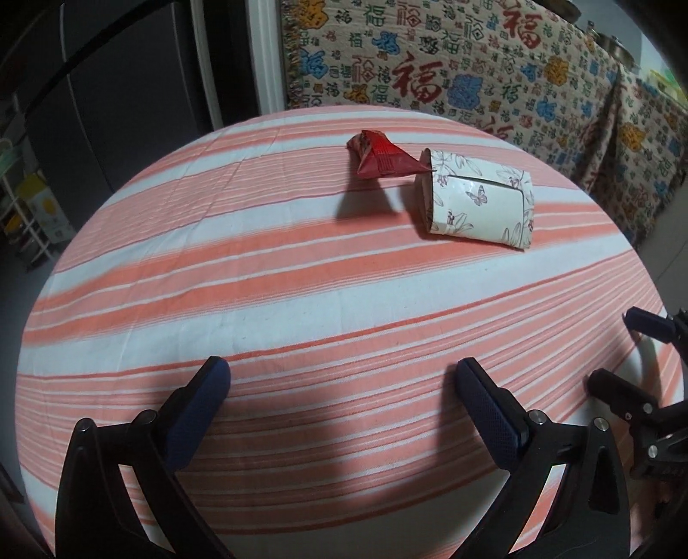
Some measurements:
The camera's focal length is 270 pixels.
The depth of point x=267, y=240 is 5.8 inches.
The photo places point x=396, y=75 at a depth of 17.7 inches.
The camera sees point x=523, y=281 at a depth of 4.9 inches.
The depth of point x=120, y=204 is 7.6 inches.
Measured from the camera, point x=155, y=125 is 22.6 inches away.
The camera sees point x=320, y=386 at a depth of 4.0 inches.
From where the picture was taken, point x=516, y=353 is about 4.0 inches away.
